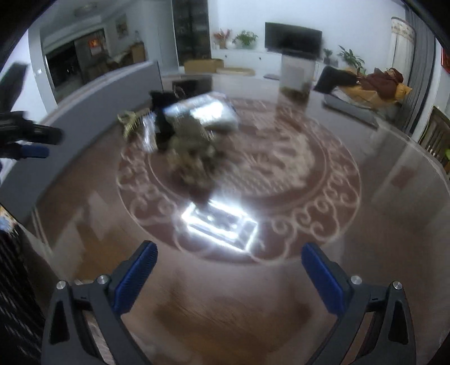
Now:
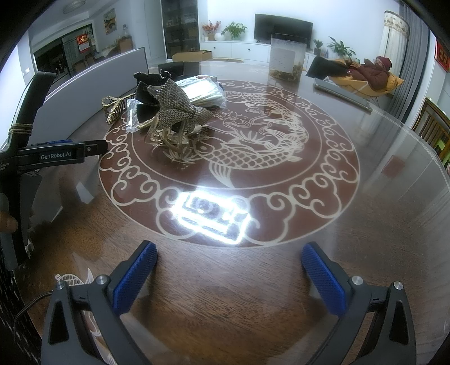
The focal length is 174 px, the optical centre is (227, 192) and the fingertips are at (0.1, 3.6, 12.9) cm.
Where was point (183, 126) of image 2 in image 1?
[198, 152]
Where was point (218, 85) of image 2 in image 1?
[231, 107]
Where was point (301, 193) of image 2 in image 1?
[303, 218]
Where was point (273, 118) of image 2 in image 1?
[282, 140]
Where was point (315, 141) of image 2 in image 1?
[320, 164]
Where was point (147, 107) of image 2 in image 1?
[163, 126]
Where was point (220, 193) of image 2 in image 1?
[230, 215]
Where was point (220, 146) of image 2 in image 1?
[232, 171]
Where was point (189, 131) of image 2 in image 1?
[203, 155]
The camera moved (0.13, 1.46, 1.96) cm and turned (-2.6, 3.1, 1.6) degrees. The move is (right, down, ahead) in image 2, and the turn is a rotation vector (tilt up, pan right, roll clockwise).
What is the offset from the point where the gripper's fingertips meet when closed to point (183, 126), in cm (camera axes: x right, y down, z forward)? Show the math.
In image 1: (198, 152)
Lens distortion: too large to triangulate
Depth ~ 16.3 cm
Right of the camera ~ -4.5 cm
Down from the camera ~ -6.7 cm
Offset = (right, down, depth) - fingertips = (-4.5, -6.7, 16.3) - (0.1, 3.6, 12.9) = (-4.6, -10.3, 3.4) cm
Would the fingertips close on that exact spot? no
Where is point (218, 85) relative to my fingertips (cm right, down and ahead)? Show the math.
In image 1: (231, 107)
Lens distortion: too large to triangulate
Depth ~ 22.6 cm
Right of the camera ~ -1.4 cm
Down from the camera ~ -16.1 cm
Offset = (right, down, depth) - fingertips = (-1.4, -16.1, 22.6) - (0.1, 3.6, 12.9) = (-1.5, -19.7, 9.7) cm
Would the fingertips close on that exact spot? no
